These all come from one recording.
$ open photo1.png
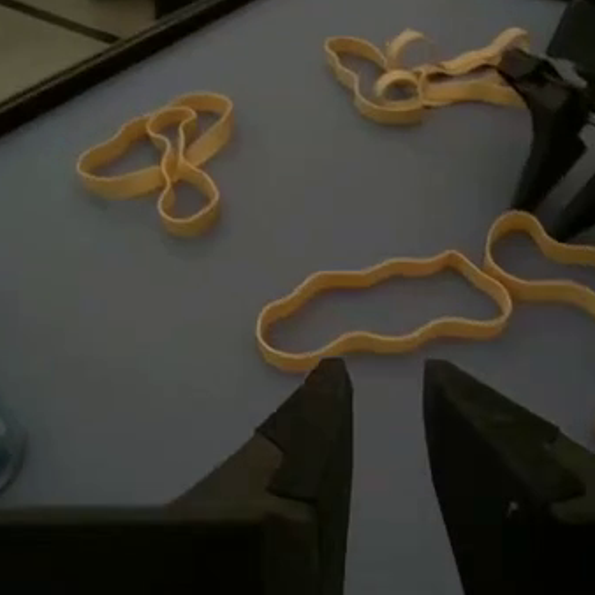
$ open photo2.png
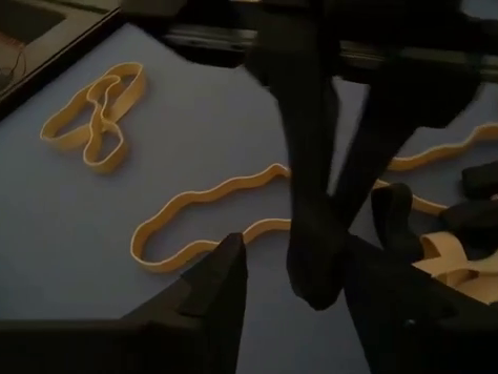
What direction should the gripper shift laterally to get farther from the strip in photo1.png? Left
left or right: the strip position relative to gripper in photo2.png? Left
